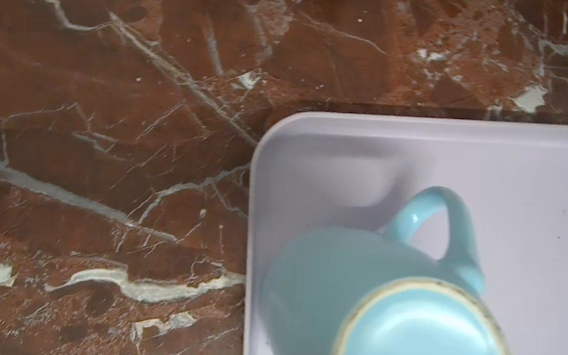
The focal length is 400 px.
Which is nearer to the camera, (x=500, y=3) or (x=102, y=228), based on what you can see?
(x=102, y=228)

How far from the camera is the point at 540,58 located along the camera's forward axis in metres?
0.267

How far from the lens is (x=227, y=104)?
0.234 metres

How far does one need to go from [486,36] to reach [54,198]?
0.908ft

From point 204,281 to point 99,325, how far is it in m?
0.063

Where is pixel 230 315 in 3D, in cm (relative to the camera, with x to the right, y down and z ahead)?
(-3.2, 7.3, 22.2)

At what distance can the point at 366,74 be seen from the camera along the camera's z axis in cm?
24.9

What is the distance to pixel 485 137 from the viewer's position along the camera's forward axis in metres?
0.250

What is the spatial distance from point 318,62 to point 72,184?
16.1 cm

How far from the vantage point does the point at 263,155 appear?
22.3cm

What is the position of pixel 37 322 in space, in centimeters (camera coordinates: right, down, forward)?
(-13.9, 7.6, 20.6)

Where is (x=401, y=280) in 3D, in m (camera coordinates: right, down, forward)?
(0.036, 0.030, 0.129)

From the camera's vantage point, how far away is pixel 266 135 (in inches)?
8.67

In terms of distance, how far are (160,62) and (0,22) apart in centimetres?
9.9

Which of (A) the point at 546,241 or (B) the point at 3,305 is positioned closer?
(B) the point at 3,305

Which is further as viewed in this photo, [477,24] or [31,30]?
[477,24]

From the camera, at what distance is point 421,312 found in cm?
12.9

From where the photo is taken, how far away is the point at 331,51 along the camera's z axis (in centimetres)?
24.7

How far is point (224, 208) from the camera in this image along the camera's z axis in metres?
0.228

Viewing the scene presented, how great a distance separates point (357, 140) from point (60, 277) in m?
0.186

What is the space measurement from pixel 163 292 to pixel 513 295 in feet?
0.659
